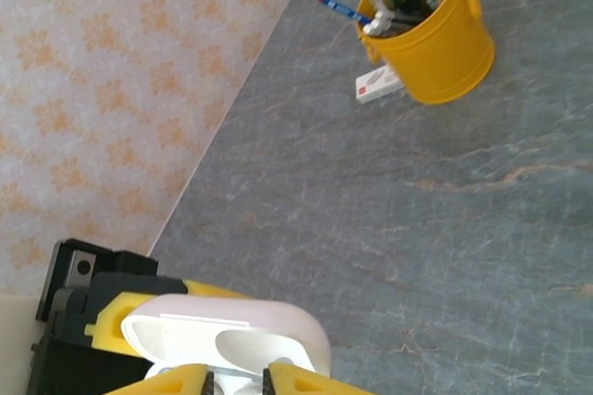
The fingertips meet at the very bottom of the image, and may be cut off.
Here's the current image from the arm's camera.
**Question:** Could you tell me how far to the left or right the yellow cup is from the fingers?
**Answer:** right by 19.2 cm

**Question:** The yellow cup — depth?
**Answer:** roughly 41.2 cm

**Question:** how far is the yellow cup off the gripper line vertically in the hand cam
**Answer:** up by 2.7 cm

